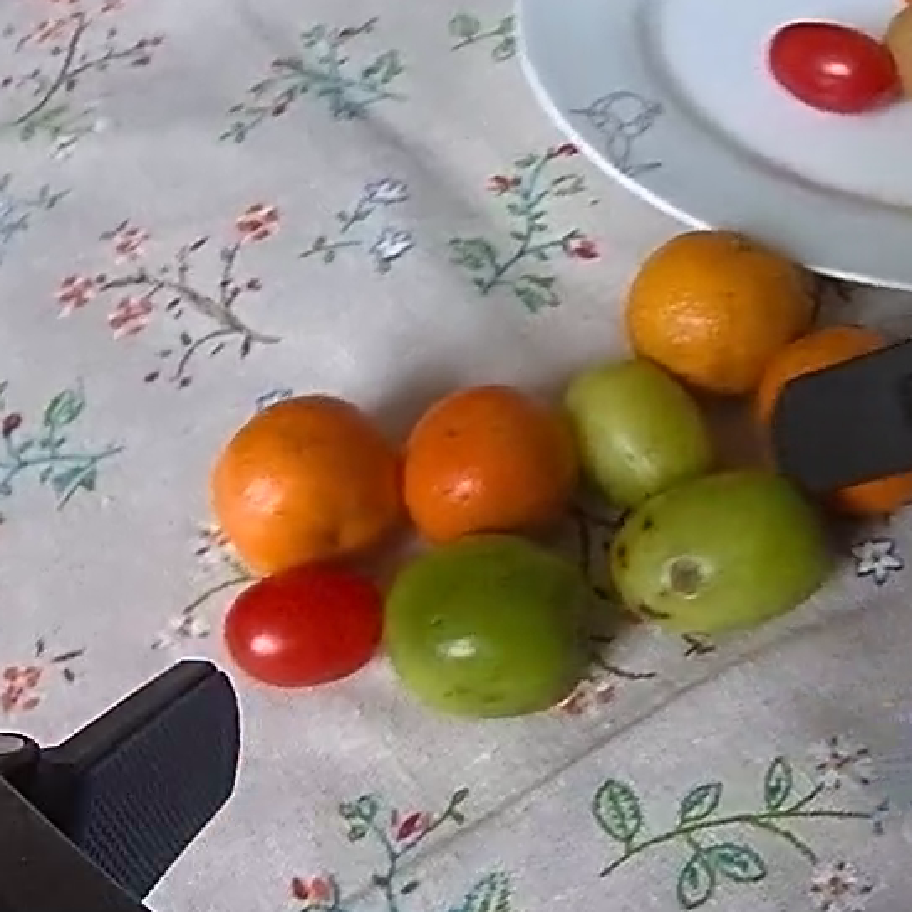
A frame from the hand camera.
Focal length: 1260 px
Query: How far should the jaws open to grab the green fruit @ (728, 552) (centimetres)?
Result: 2.4 centimetres.
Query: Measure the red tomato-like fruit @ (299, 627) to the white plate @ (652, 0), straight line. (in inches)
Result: 7.7 inches.
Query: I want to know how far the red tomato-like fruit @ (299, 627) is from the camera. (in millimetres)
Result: 198 millimetres.
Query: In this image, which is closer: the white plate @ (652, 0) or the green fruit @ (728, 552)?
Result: The green fruit.
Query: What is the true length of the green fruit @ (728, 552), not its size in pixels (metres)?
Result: 0.034 metres.
